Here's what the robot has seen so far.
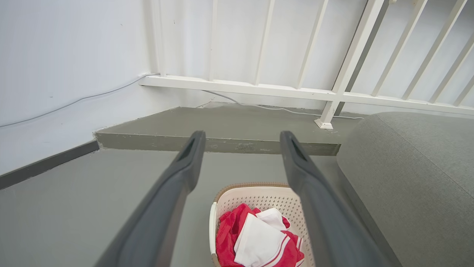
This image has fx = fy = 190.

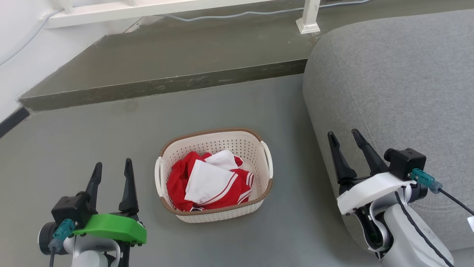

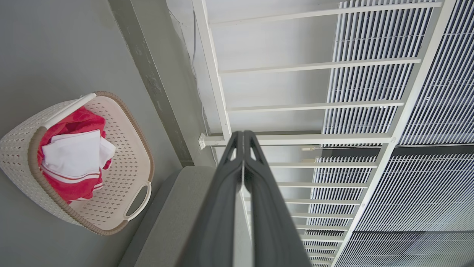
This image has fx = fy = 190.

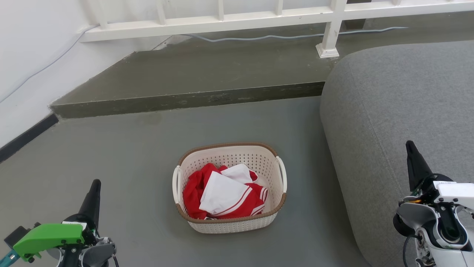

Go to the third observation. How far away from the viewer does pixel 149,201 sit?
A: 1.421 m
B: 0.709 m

B

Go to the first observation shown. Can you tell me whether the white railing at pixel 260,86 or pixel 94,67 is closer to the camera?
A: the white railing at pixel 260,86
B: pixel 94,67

B

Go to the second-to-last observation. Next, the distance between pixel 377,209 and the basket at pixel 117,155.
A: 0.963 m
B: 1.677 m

B

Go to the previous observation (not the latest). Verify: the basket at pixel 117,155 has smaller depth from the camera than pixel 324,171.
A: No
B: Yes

B

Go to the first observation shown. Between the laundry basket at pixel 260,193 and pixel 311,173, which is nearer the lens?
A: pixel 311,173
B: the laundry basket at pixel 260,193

A

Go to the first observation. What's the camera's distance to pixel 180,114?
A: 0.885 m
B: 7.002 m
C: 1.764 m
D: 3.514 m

A

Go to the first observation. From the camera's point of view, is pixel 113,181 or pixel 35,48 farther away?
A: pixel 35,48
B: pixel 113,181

B

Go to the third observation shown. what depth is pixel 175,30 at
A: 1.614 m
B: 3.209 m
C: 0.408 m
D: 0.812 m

D

